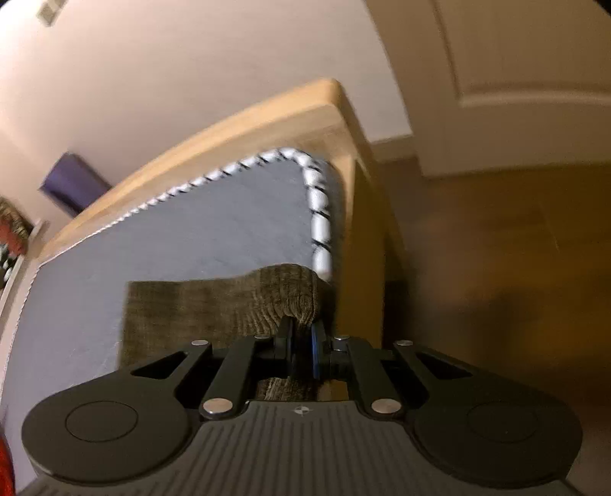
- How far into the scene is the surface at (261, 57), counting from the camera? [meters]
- 0.568 m
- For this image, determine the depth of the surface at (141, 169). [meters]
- 0.493 m
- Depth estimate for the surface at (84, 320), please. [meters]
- 0.395 m
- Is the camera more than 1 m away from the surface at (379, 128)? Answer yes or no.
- No
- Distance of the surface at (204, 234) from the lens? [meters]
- 0.307 m
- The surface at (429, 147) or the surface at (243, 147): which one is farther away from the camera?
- The surface at (429, 147)
